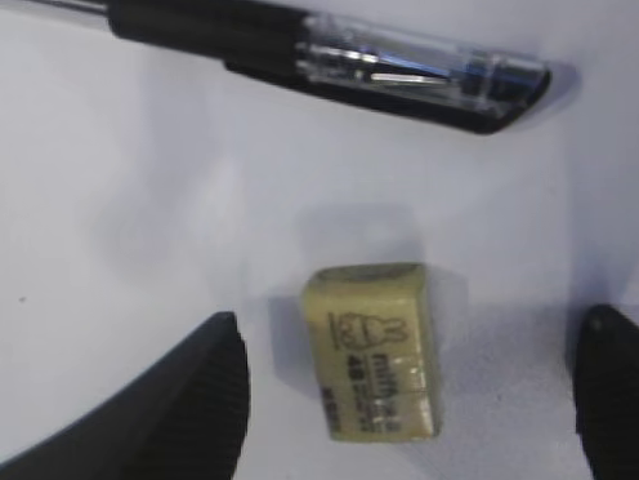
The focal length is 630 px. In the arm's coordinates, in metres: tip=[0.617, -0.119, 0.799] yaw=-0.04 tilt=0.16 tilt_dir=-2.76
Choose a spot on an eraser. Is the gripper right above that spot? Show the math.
Eraser: pixel (375, 350)
Where the gripper would land: (408, 327)
Gap right in the picture ≈ -0.004 m
Gap up in the picture ≈ 0.003 m
Picture right, in the arm's axes = (cos(yaw), sin(yaw)) = (cos(-0.04), sin(-0.04)) = (0.999, -0.040)
Picture up, in the arm's axes = (-sin(yaw), cos(yaw)) = (0.040, 0.999)
Move = gap right * picture right + gap up * picture up = -0.004 * (0.999, -0.040) + 0.003 * (0.040, 0.999) = (-0.004, 0.003) m
New position = tip + move = (0.617, -0.119) + (-0.004, 0.003) = (0.613, -0.116) m
Length of the move = sqrt((-0.004)^2 + 0.003^2) = 0.005 m
Lined up (within 0.02 m)? 0.005 < 0.02, so yes
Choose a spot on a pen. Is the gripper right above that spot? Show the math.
Pen: pixel (324, 53)
Where the gripper would land: (408, 327)
Gap right in the picture ≈ -0.013 m
Gap up in the picture ≈ 0.054 m
Picture right, in the arm's axes = (cos(yaw), sin(yaw)) = (cos(-0.04), sin(-0.04)) = (0.999, -0.040)
Picture up, in the arm's axes = (-sin(yaw), cos(yaw)) = (0.040, 0.999)
Move = gap right * picture right + gap up * picture up = -0.013 * (0.999, -0.040) + 0.054 * (0.040, 0.999) = (-0.011, 0.054) m
New position = tip + move = (0.617, -0.119) + (-0.011, 0.054) = (0.606, -0.065) m
Length of the move = sqrt((-0.011)^2 + 0.054^2) = 0.055 m
Lined up (within 0.02 m)? 0.055 >= 0.02, so no
